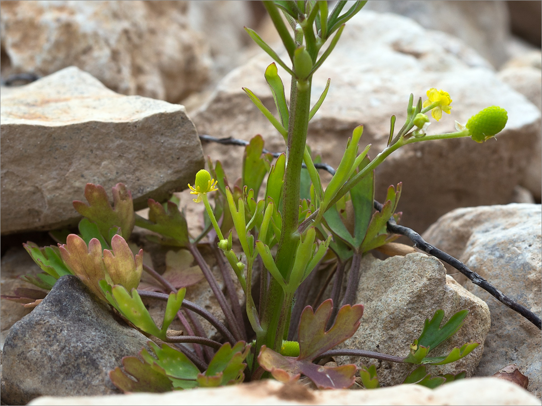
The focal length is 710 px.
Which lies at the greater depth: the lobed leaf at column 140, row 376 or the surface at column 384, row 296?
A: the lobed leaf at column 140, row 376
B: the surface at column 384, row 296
B: the surface at column 384, row 296
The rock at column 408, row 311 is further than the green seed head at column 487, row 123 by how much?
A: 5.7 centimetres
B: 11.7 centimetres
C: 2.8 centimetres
C: 2.8 centimetres
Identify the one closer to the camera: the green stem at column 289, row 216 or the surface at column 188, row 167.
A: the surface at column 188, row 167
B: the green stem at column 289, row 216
B: the green stem at column 289, row 216
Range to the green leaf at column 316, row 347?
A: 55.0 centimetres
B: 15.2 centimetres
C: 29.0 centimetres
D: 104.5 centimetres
B: 15.2 centimetres
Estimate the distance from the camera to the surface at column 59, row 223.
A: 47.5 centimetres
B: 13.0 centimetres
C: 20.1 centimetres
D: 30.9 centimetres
C: 20.1 centimetres
